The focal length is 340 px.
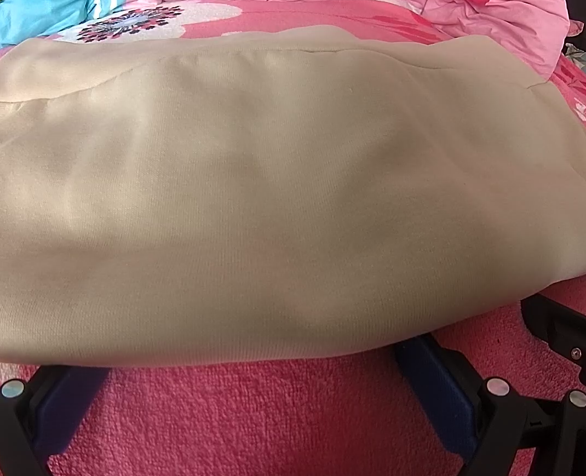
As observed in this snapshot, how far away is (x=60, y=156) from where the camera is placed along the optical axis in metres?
0.110

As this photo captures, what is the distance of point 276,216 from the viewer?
0.102 m

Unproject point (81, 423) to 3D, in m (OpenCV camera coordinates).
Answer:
(-0.064, 0.059, 0.078)

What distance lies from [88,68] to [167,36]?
0.141 metres

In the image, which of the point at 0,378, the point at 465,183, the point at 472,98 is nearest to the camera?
the point at 0,378

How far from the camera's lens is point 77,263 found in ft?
0.288

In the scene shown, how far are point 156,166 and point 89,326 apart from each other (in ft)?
0.201

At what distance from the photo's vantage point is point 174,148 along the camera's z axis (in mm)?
113

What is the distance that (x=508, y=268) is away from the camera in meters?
0.092

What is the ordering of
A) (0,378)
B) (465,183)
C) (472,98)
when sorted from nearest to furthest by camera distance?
1. (0,378)
2. (465,183)
3. (472,98)

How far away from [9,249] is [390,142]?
0.461ft

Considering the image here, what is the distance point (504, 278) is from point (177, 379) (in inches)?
4.19

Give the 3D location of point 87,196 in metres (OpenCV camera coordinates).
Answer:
(-0.072, -0.014, 0.102)

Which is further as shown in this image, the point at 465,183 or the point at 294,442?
the point at 465,183

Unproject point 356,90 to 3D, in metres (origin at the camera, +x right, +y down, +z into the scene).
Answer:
(0.028, -0.061, 0.129)

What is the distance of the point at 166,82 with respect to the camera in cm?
12.8

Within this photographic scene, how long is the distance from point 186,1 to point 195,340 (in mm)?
455

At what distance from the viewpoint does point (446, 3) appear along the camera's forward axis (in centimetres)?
41.1

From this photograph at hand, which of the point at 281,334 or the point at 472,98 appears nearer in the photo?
the point at 281,334

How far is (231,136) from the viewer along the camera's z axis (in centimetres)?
11.9

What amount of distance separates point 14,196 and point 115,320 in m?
0.076

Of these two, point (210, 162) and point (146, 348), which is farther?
point (210, 162)

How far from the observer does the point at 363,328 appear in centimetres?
8.5
